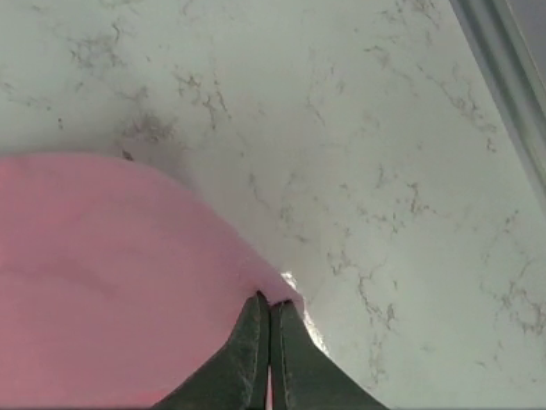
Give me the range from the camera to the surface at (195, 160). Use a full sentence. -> The estimated depth of the surface at (195, 160) from the camera is 0.408m.
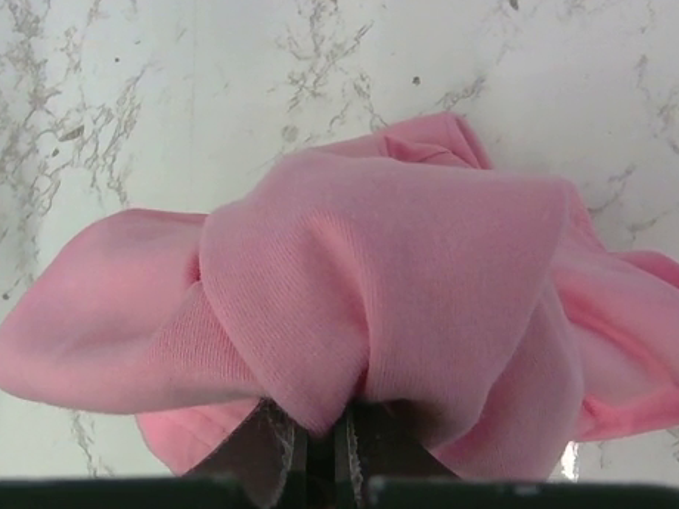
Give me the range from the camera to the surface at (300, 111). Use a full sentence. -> The estimated depth of the surface at (300, 111) from the camera is 0.426m.
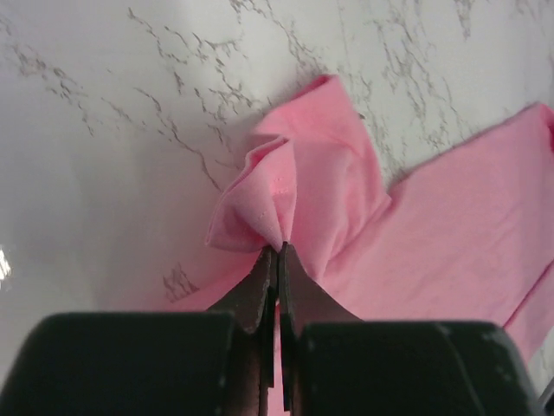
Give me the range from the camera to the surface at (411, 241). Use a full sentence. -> The estimated depth of the surface at (411, 241) from the camera is 0.289m.
